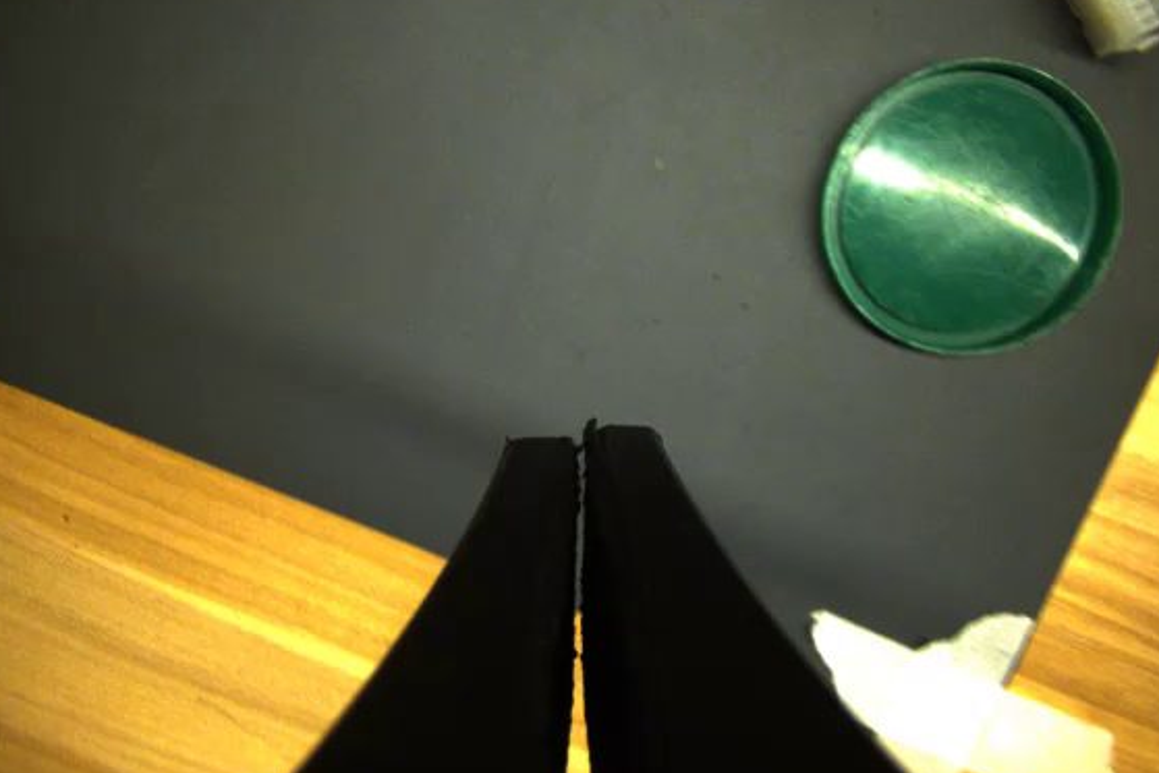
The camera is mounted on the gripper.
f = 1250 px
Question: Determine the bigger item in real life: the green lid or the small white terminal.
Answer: green lid

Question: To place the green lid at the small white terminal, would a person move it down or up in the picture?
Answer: up

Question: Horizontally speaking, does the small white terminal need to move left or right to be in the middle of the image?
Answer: left

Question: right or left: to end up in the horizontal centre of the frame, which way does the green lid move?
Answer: left

